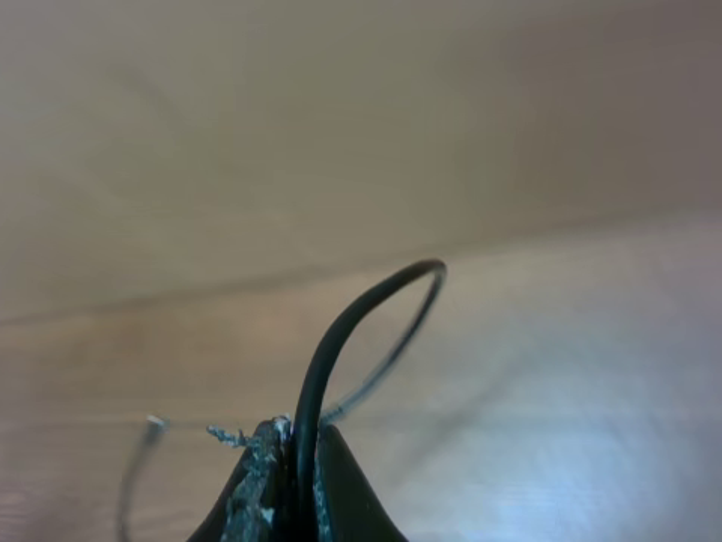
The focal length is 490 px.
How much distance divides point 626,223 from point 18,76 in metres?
0.493

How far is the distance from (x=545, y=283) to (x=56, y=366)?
2.110 ft

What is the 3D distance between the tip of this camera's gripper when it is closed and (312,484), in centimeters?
2.0

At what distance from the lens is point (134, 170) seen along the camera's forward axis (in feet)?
1.339

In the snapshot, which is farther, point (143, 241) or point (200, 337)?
point (200, 337)

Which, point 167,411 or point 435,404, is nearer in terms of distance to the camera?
point 435,404

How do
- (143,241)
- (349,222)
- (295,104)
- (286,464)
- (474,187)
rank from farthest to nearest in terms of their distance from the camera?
(143,241), (349,222), (474,187), (295,104), (286,464)

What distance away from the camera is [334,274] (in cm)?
53.7

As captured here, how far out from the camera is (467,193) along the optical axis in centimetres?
42.6

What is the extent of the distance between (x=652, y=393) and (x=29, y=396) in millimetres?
741

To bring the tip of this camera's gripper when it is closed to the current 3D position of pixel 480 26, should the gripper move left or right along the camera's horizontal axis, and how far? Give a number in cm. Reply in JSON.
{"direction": "right", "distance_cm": 7.8}

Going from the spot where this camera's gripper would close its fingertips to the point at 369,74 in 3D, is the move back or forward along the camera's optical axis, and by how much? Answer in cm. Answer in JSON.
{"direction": "forward", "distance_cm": 22.3}

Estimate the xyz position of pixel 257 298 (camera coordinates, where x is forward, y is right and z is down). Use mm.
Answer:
(563, -121, 33)

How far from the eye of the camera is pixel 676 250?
0.418 meters

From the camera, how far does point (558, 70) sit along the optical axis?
1.025 ft

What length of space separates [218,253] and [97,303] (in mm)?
276

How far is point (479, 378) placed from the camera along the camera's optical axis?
17.02 inches

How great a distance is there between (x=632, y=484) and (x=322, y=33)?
0.368 meters

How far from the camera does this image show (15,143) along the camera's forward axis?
1.241 feet

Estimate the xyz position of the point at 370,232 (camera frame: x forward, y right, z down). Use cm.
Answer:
(48.4, 0.8, -3.8)

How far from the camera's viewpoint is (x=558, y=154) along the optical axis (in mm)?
380

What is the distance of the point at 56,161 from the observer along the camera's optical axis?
0.399 m

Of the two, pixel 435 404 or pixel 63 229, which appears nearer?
pixel 435 404

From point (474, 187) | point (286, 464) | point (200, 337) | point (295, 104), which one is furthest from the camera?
point (200, 337)

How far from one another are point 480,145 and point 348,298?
21.5 centimetres

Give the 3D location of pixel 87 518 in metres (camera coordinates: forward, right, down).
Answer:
(0.523, -0.310, 0.282)

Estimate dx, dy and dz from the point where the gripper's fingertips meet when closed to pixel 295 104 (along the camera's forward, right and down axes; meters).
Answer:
(0.246, -0.036, -0.151)
